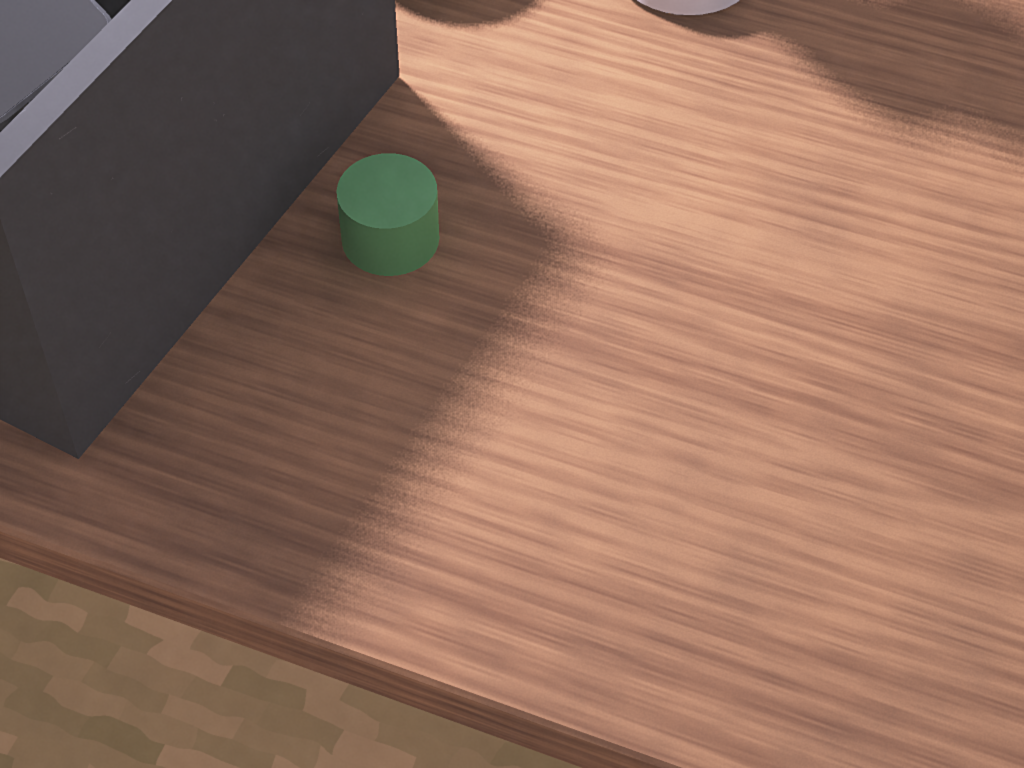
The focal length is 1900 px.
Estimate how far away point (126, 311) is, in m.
0.785
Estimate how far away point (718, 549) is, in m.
0.776
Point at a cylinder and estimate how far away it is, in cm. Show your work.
Pixel: (388, 214)
Edge pixels: (385, 153), (390, 275)
Size in pixels = √((390 - 385)² + (275 - 153)²) = 122 px
Real size ≈ 5.5 cm
Distance = focal length · real size / size in pixels = 1900 · 5.5 / 122 = 85.7 cm
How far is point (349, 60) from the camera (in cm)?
87.6
